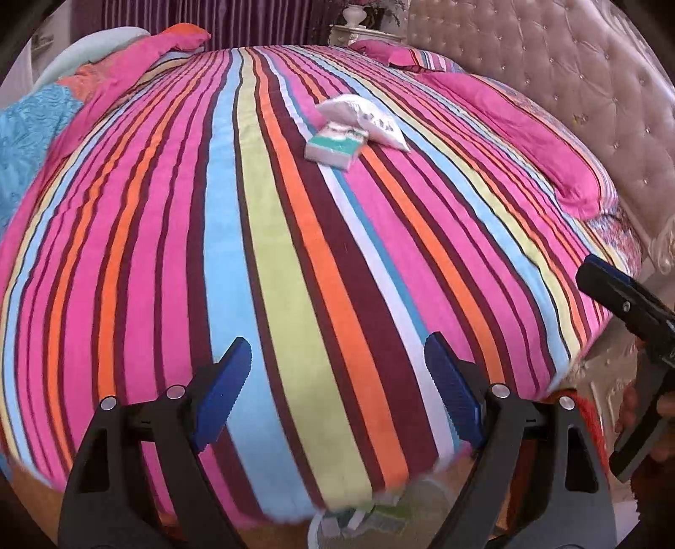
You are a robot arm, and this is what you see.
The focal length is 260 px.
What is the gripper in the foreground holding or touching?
Nothing; its jaws are open and empty.
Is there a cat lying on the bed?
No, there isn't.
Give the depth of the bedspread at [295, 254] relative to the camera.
188 mm.
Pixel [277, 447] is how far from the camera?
119 mm.
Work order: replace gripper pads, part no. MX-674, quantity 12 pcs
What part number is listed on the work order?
MX-674
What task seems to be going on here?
Probably tidying up items in a bedroom.
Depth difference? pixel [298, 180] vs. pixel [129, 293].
92 mm.
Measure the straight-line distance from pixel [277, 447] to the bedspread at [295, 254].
132 mm.
